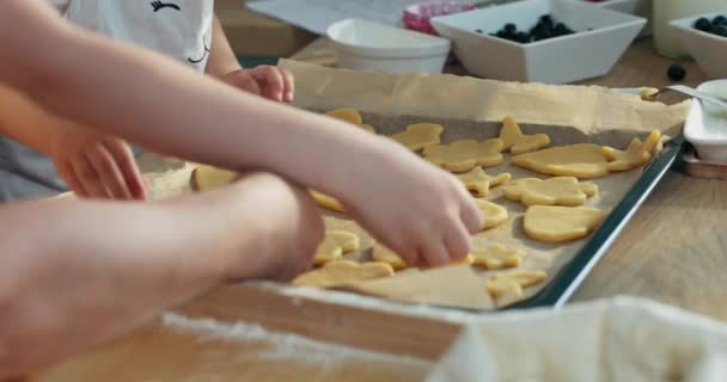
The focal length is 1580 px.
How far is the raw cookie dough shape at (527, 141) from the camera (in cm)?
124.0
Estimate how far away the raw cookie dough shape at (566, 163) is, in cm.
120.8
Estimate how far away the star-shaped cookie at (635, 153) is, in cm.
120.0
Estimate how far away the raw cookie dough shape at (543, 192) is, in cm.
116.5
